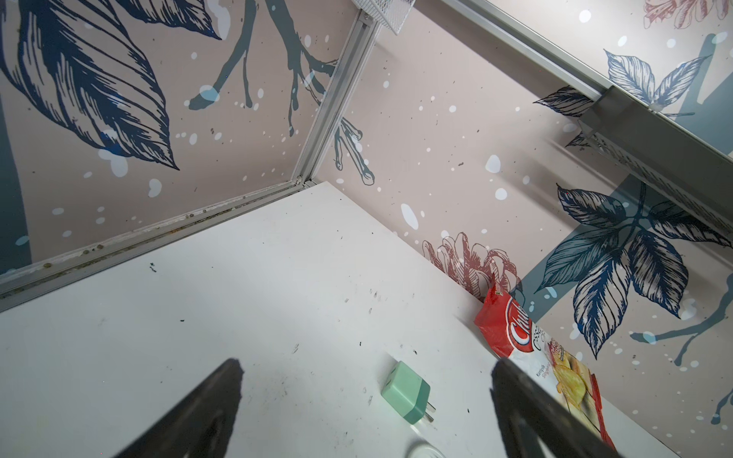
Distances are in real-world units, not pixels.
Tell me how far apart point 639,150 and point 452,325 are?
34.9 cm

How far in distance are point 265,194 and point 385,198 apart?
0.269 meters

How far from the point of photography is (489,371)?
16.77 inches

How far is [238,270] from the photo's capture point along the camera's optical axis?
0.322m

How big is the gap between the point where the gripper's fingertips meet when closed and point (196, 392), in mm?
52

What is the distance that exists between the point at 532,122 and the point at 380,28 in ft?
1.128

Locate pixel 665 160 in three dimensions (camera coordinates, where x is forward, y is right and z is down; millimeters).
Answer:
(315, 369, -72)

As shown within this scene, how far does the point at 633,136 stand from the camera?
32.0 centimetres

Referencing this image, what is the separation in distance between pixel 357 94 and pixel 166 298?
1.625ft

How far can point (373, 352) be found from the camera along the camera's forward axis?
33.7 cm

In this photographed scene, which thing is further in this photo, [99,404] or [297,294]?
[297,294]

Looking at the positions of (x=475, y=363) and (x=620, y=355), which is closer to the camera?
(x=475, y=363)

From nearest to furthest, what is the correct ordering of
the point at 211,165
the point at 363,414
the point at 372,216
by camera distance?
the point at 363,414 → the point at 211,165 → the point at 372,216

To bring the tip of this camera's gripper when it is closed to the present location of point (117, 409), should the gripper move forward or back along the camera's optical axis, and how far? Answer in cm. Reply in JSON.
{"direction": "forward", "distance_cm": 9.2}

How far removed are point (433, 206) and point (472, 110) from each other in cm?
20.0

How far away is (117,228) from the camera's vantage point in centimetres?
31.9

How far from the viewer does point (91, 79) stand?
22.1 centimetres

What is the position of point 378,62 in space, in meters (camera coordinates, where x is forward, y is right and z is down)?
(0.539, 0.027, -0.314)

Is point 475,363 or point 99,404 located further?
point 475,363

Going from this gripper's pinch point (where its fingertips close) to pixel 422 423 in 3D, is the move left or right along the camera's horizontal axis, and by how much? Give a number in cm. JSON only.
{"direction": "right", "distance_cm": 6.7}

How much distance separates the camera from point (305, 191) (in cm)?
54.6

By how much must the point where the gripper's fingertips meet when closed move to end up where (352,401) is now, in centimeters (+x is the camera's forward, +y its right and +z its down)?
(18.2, -1.2, 12.8)

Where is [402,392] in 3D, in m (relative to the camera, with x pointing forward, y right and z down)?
(0.287, 0.042, 0.176)

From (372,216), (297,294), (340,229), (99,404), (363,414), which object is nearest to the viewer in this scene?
(99,404)

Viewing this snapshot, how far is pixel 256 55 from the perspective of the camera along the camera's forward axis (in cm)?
35.3

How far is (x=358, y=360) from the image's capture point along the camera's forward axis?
1.035ft

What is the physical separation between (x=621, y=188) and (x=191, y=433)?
0.668 metres
